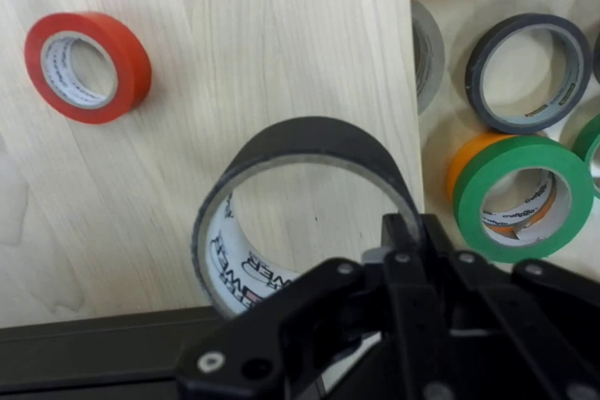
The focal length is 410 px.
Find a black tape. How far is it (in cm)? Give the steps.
Pixel: (525, 124)
Endpoints: (465, 73), (590, 73)
Size in pixels = 590 - 465 = 125 px
Actual size ~ 9.8 cm
Depth = focal length * actual size / size in pixels = 410 * 9.8 / 125 = 32.1 cm
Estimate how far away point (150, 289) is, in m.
0.281
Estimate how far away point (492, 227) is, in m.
0.397
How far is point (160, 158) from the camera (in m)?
0.235
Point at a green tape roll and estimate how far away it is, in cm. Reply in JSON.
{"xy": [520, 153], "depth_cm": 33.4}
